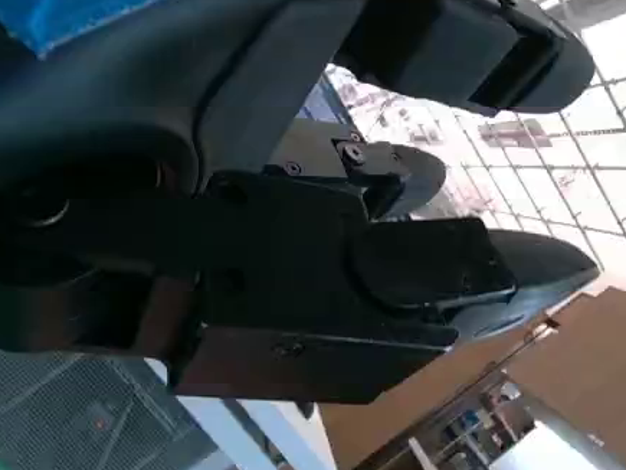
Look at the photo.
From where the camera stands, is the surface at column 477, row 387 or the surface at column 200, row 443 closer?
the surface at column 200, row 443
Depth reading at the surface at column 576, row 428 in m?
2.39 meters
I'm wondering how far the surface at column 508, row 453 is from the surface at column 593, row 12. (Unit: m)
2.33 meters
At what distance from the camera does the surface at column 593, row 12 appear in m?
2.73 meters
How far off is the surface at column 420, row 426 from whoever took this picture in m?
3.35 meters
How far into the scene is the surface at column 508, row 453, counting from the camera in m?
2.92 meters
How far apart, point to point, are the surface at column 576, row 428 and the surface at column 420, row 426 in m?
1.14 meters
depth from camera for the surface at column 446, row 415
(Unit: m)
3.39 meters
